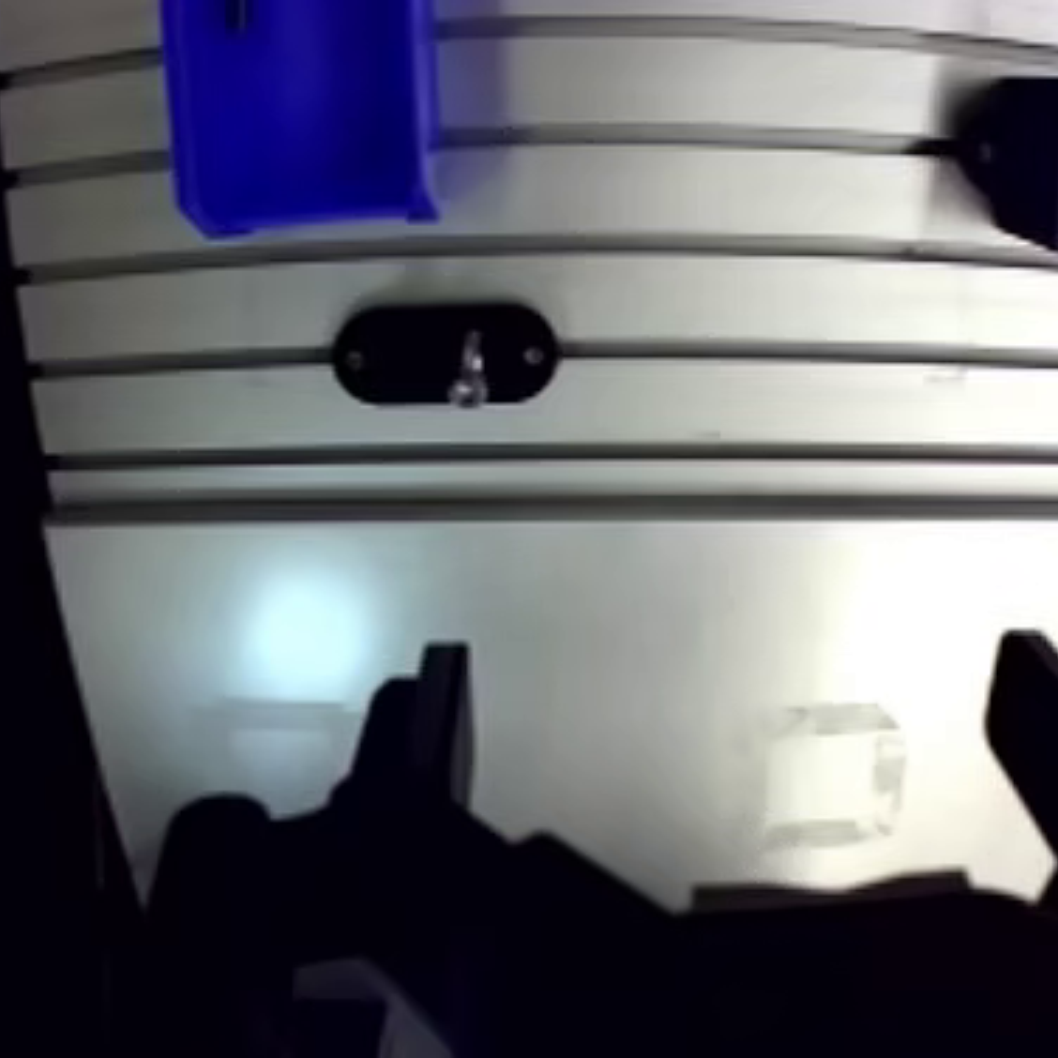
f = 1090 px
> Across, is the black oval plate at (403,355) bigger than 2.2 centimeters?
yep
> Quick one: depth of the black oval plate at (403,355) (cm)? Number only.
48.2
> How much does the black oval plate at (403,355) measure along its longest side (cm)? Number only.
10.6
